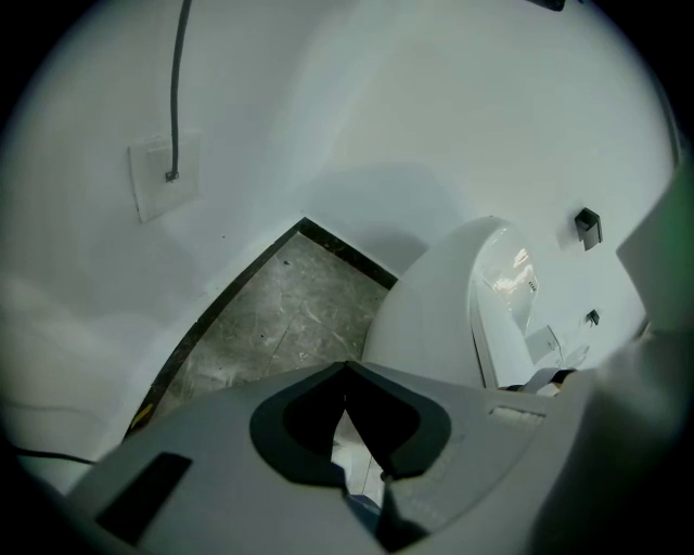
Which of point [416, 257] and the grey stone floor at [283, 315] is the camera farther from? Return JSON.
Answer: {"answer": "point [416, 257]"}
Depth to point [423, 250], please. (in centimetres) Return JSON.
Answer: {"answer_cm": 71.7}
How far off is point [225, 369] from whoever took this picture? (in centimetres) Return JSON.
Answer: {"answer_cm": 33.4}
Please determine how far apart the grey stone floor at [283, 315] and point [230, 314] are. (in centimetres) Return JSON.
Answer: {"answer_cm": 16.5}
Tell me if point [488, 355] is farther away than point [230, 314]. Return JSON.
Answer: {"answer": false}
